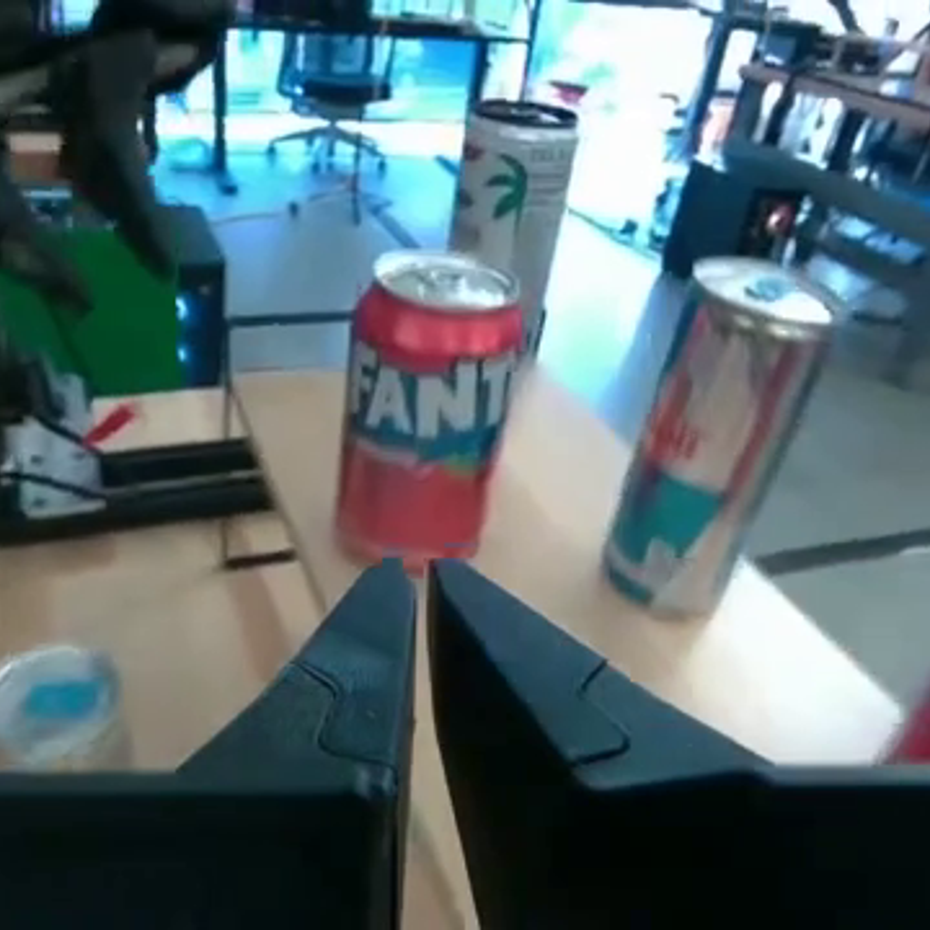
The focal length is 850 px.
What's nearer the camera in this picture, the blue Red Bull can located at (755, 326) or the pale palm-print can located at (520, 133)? The blue Red Bull can
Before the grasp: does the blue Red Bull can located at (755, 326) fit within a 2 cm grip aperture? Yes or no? No
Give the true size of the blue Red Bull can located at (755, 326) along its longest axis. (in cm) About 13.6 cm
